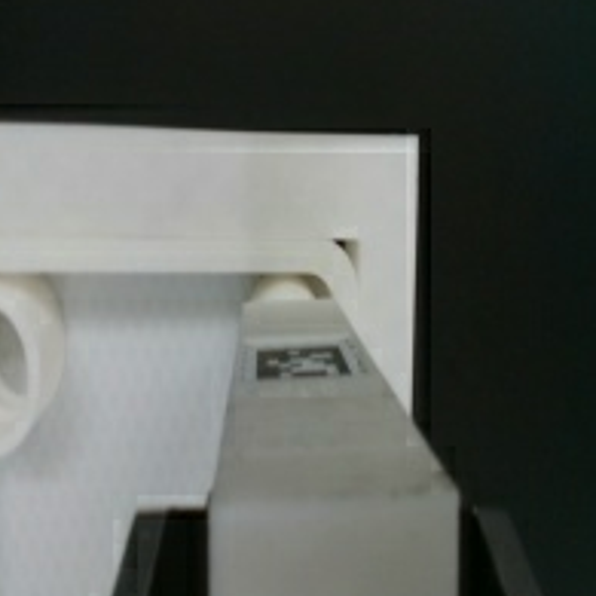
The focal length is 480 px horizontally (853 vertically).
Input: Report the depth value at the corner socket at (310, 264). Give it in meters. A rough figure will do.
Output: about 0.17 meters
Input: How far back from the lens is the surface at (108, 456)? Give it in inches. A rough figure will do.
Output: about 8 inches
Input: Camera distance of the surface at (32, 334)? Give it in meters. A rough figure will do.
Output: about 0.16 meters
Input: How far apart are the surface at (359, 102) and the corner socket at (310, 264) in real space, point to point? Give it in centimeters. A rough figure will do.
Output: about 5 centimeters
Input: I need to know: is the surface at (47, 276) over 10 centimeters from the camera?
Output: yep
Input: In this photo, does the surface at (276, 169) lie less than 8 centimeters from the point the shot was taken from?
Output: nope
